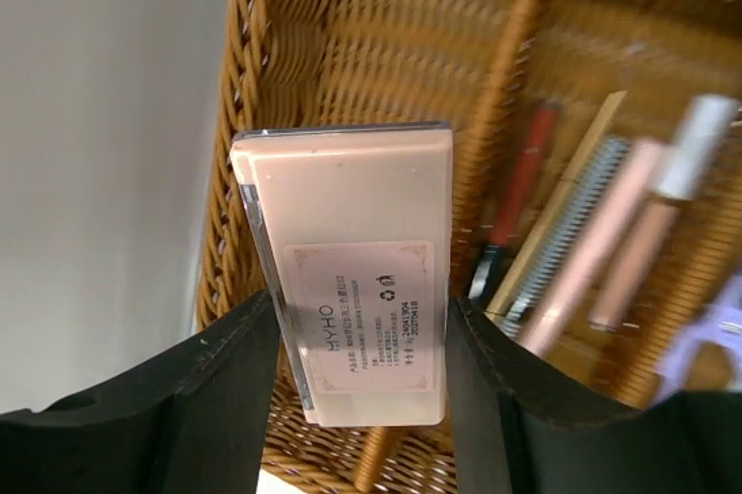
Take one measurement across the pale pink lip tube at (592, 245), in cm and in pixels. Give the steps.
Physical size ≈ 1.4 cm
Edge pixels: (579, 237), (608, 255)
Size in the image = √((608 − 579)² + (255 − 237)²) = 34 px
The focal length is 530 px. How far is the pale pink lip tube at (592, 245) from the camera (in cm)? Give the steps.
Distance from the camera = focal length × physical size ÷ size in the image = 530 × 1.4 ÷ 34 = 21.8 cm
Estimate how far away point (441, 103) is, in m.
0.240
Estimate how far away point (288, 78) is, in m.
0.234
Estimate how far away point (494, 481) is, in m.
0.081
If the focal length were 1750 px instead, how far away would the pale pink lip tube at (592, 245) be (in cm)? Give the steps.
Distance from the camera = focal length × physical size ÷ size in the image = 1750 × 1.4 ÷ 34 = 72.1 cm
